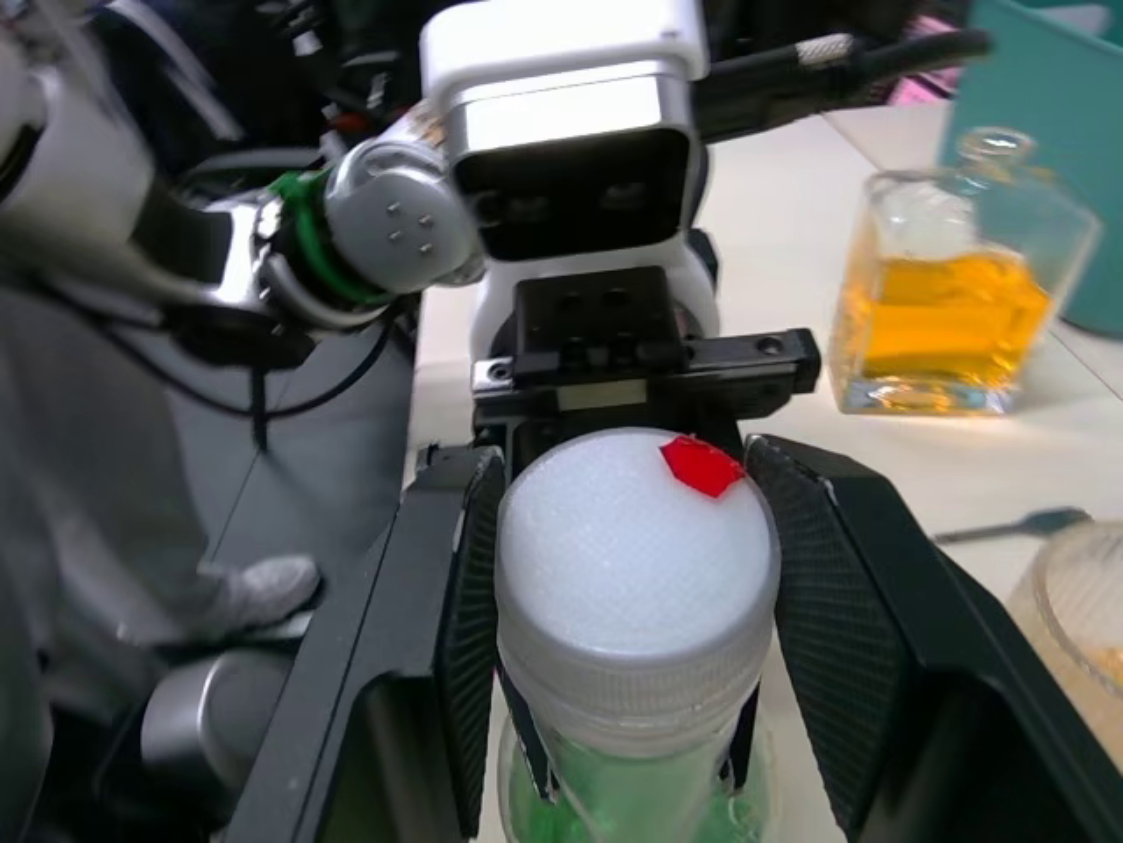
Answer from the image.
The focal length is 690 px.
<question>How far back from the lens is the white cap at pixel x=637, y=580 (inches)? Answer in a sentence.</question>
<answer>Looking through the camera, the white cap at pixel x=637, y=580 is about 3.2 inches away.</answer>
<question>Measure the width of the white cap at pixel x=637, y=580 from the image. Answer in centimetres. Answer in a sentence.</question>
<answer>From the image, the width of the white cap at pixel x=637, y=580 is estimated at 3.4 centimetres.</answer>
